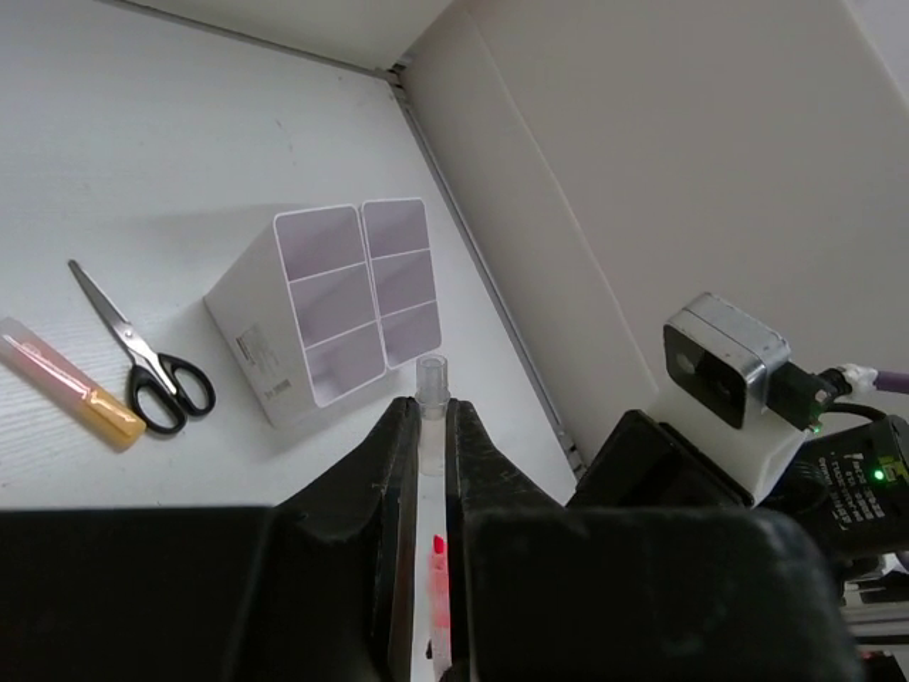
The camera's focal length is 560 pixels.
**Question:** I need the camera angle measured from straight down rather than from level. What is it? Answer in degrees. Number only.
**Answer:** 53

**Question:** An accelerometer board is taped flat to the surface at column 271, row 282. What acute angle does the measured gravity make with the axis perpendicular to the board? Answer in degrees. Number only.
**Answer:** 89

